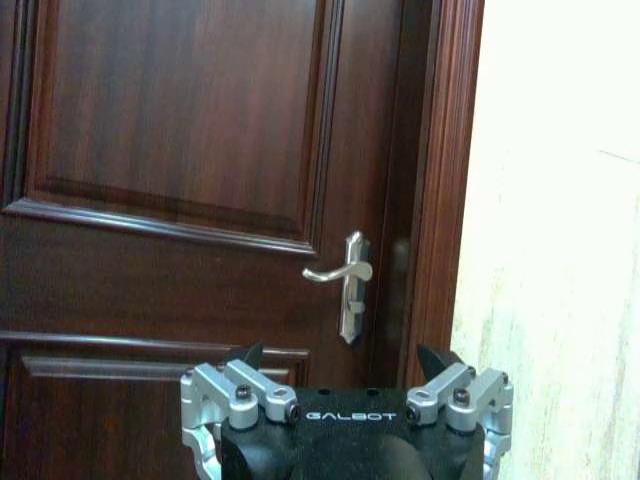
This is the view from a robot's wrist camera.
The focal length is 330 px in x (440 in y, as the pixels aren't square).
1. What's the depth to the surface at (321,123)?
52.8 cm
2. From where this photo was taken, how far away is the surface at (515,352)?
53.1 cm
3. How far from the camera would you say the surface at (595,352) is?
57.3 cm
4. Please tell me the depth of the surface at (165,419) as seen from the camera.
47.0 cm
5. What's the range from the camera to the surface at (451,241)?
48.2 cm
6. How far would I have to move to get from the surface at (321,123) to the surface at (451,241) in a straight line?
24.8 cm
7. Looking at this photo, what's the depth of the surface at (447,271)?
48.1 cm
8. The surface at (165,419) from the surface at (515,352), distance?
55.7 cm
